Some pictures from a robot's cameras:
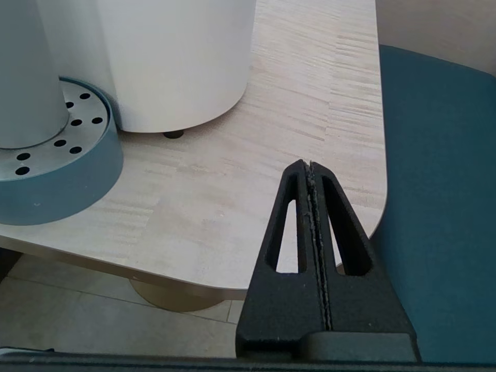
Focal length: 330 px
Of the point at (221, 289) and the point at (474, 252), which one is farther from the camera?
The point at (474, 252)
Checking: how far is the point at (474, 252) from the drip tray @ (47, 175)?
66.8 cm
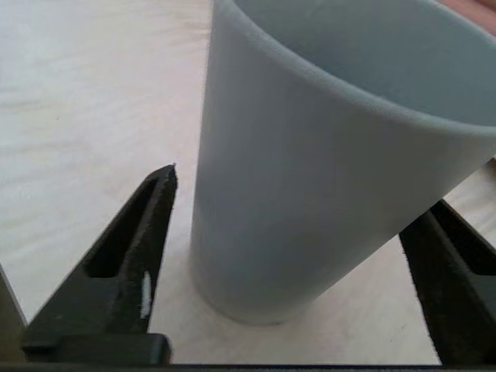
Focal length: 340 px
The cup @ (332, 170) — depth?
6.3 cm
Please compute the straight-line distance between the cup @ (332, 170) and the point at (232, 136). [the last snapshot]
2.2 cm
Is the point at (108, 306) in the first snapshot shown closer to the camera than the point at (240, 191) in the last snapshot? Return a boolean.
False
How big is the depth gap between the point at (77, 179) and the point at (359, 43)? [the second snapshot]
6.3 cm
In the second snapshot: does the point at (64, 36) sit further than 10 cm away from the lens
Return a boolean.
True
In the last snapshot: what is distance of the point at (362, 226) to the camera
7.6 cm
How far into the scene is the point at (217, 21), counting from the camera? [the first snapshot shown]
25.7 cm
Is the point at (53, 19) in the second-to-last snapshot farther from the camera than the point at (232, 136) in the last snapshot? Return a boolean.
True
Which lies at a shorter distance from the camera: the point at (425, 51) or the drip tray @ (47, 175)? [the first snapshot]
The drip tray @ (47, 175)
